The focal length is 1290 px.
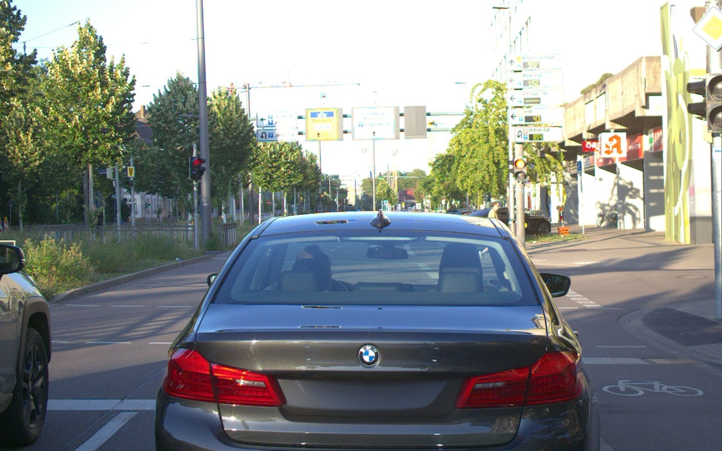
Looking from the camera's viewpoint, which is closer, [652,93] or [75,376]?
[75,376]

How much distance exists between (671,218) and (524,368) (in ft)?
171

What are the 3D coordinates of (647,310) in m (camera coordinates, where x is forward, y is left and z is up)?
(18.76, -4.21, -1.29)

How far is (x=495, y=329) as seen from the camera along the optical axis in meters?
4.67

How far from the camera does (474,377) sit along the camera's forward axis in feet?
14.9

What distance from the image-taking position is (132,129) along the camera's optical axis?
115 feet

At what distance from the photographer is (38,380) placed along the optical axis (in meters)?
8.01

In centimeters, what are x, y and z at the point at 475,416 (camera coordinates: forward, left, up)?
(459, -41, -69)

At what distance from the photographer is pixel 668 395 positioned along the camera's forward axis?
1044 cm

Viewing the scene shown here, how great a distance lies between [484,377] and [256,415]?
82 cm

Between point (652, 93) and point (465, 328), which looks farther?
point (652, 93)

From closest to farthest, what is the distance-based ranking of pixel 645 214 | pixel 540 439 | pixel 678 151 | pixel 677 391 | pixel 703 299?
pixel 540 439
pixel 677 391
pixel 703 299
pixel 678 151
pixel 645 214

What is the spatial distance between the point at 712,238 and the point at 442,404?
3799 cm

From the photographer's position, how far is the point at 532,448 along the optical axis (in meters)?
4.53

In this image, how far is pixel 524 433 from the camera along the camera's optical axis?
181 inches

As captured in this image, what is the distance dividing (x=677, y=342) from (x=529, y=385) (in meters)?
10.3

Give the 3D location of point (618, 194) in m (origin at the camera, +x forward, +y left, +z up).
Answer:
(69.50, -14.04, 1.41)

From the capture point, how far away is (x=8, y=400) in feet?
24.2

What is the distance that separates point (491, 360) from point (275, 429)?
81cm

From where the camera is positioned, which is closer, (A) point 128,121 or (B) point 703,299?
(B) point 703,299

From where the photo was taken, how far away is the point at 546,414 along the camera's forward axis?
4700mm

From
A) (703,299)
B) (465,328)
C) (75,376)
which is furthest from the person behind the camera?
(703,299)

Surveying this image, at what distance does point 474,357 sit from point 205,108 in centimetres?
4755
